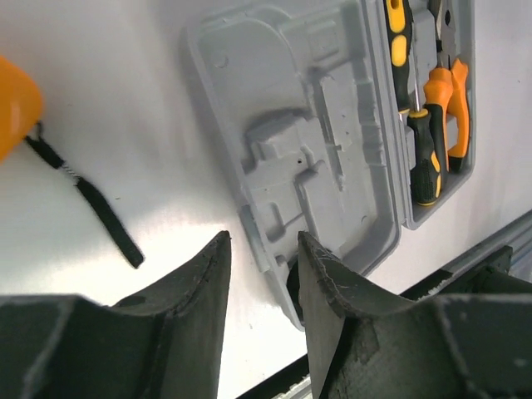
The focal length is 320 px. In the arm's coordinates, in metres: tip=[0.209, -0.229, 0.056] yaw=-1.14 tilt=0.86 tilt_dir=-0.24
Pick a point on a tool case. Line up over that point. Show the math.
Tool case: pixel (291, 76)
Spot straight below the gripper: (217, 217)
Gap right in the image ≈ 0.047 m
Gap up in the image ≈ 0.079 m
Image right, in the arm's axes = (cos(yaw), sin(yaw)) = (cos(-1.14), sin(-1.14)) = (0.418, -0.909)
Image up, in the arm's axes = (-sin(yaw), cos(yaw)) = (0.909, 0.418)
Move = gap right * image right + gap up * image up = 0.047 * (0.418, -0.909) + 0.079 * (0.909, 0.418) = (0.091, -0.010) m
New position = tip + move = (0.209, -0.229) + (0.091, -0.010) = (0.300, -0.239) m
Length of the move = sqrt(0.091^2 + (-0.010)^2) = 0.092 m
Lined up before the move (within 0.02 m)? 0.092 >= 0.02, so no
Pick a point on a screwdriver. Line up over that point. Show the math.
Screwdriver: pixel (400, 18)
Spot straight below the gripper: (217, 217)
Gap right in the image ≈ 0.118 m
Gap up in the image ≈ 0.116 m
Image right, in the arm's axes = (cos(yaw), sin(yaw)) = (cos(-1.14), sin(-1.14)) = (0.418, -0.909)
Image up, in the arm's axes = (-sin(yaw), cos(yaw)) = (0.909, 0.418)
Move = gap right * image right + gap up * image up = 0.118 * (0.418, -0.909) + 0.116 * (0.909, 0.418) = (0.155, -0.059) m
New position = tip + move = (0.209, -0.229) + (0.155, -0.059) = (0.364, -0.288) m
Length of the move = sqrt(0.155^2 + (-0.059)^2) = 0.166 m
Lined up before the move (within 0.02 m)? 0.166 >= 0.02, so no
